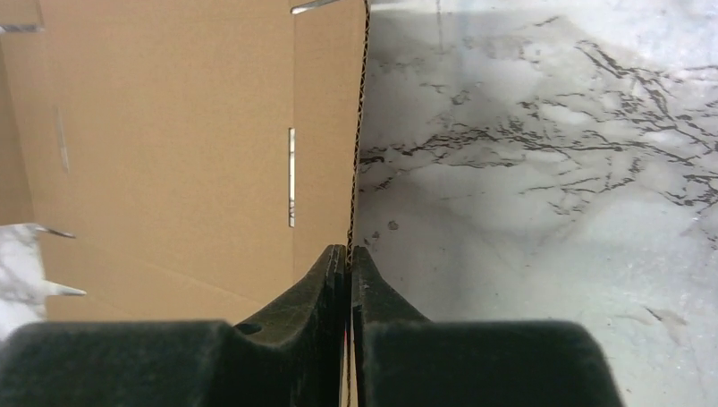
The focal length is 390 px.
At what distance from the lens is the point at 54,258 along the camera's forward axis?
1.293 ft

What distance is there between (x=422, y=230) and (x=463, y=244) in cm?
2.2

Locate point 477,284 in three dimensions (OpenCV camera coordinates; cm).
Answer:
(5.9, 4.0, 19.0)

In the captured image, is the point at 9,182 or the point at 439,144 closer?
the point at 439,144

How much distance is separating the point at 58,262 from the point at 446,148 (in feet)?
1.356

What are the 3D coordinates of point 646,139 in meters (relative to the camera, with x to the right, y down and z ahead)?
(0.110, -0.024, 0.146)

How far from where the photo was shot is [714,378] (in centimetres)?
15.1

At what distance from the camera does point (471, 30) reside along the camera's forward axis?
0.167 meters

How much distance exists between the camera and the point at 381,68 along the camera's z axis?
19.0cm

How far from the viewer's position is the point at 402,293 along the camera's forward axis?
0.692ft

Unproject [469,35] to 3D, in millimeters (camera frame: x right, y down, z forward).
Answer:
(48, -73, 168)

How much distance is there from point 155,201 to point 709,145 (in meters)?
0.326

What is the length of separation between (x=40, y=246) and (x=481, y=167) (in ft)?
1.486

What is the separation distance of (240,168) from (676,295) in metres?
0.231

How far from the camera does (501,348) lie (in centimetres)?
3.2

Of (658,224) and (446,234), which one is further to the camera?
(446,234)

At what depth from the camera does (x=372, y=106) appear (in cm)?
19.7

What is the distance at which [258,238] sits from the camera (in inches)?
9.96

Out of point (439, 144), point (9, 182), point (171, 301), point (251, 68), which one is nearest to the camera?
point (439, 144)

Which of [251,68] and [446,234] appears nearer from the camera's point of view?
[446,234]

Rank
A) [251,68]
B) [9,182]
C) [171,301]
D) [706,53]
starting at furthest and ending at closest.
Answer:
[9,182] > [171,301] > [251,68] > [706,53]

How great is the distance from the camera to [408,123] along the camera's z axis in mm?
190

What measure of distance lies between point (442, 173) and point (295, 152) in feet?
0.283
